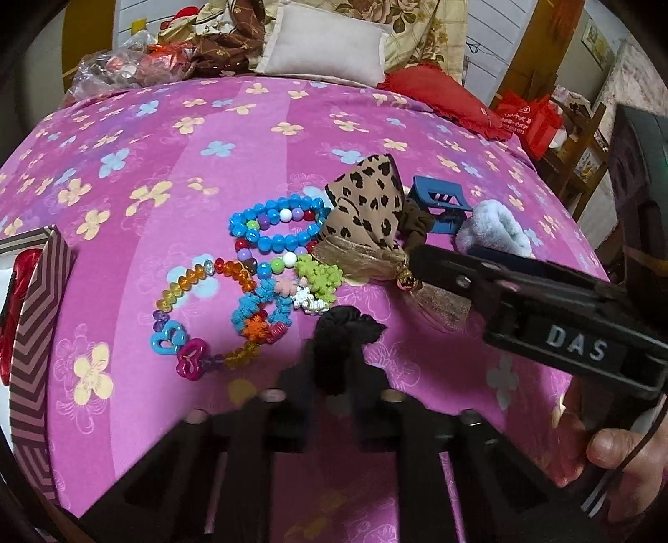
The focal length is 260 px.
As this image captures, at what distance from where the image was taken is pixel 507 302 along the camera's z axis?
0.065m

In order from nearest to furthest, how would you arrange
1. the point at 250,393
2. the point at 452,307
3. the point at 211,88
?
the point at 250,393 → the point at 452,307 → the point at 211,88

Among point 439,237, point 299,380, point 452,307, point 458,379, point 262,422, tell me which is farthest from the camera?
point 439,237

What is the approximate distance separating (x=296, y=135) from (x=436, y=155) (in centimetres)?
21.1

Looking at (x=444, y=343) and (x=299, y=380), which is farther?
(x=444, y=343)

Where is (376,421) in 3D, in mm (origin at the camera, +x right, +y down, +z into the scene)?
(13, 44, 71)

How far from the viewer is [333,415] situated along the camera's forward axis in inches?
4.66

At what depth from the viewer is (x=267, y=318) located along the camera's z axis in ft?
0.444

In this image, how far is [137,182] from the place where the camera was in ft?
0.579

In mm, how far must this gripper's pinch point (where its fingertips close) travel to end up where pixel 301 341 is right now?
20

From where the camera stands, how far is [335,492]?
9.5 centimetres

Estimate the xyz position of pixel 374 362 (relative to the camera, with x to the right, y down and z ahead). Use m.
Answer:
(0.023, 0.047, 0.140)

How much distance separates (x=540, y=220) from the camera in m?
0.330

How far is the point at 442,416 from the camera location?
0.225 ft

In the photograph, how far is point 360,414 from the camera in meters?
0.073

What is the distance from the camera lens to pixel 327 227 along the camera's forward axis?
14.6cm

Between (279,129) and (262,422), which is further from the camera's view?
(279,129)

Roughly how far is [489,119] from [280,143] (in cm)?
63.2

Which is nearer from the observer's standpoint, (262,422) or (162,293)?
(262,422)

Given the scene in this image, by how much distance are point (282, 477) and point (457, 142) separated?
559mm

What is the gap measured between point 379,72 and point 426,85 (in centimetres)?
17.7

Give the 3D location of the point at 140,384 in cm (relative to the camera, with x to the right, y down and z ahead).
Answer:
(-10.4, 5.6, 10.0)

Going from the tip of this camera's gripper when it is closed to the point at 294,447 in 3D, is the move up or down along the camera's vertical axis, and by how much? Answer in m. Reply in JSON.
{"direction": "down", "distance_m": 0.017}

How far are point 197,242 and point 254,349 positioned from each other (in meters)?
0.088

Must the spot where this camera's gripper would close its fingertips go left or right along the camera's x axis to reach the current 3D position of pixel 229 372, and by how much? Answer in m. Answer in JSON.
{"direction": "left", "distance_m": 0.054}

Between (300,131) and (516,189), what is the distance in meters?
0.395

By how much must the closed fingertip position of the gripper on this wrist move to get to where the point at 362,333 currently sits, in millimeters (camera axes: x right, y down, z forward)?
(15, -5, 7)
